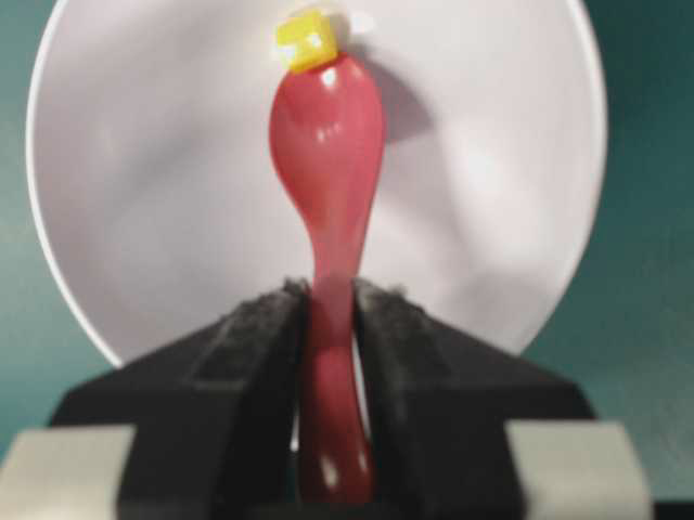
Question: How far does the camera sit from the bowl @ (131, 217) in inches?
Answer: About 8.7 inches.

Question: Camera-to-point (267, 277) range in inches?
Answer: About 9.2 inches.

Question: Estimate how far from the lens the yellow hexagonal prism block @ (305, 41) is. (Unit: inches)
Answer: About 7.7 inches.

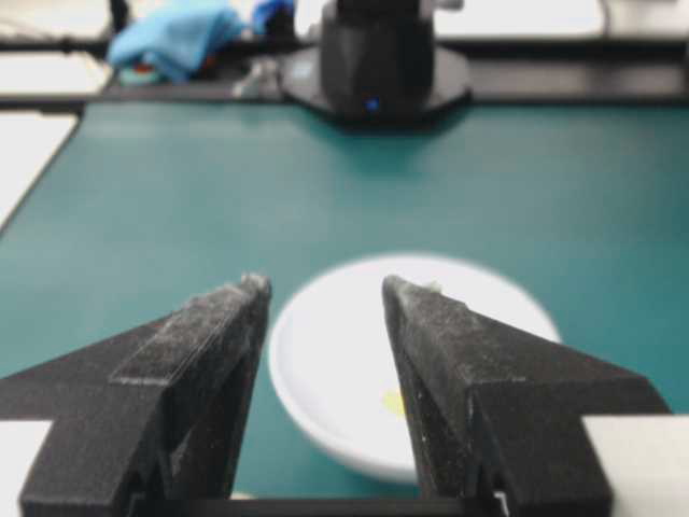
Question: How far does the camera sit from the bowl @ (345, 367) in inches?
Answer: About 16.4 inches.

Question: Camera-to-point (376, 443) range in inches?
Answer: About 15.1 inches.

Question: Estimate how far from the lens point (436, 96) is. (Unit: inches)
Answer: About 28.3 inches.

